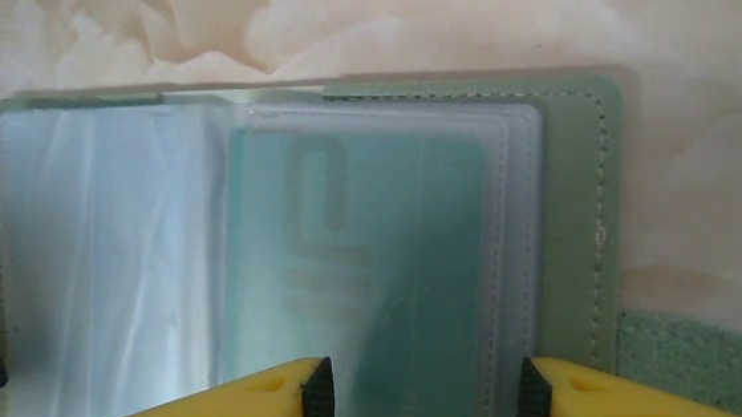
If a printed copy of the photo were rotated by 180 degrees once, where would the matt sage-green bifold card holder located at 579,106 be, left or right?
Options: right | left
left
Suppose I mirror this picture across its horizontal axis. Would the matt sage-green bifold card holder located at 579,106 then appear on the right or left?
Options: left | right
right
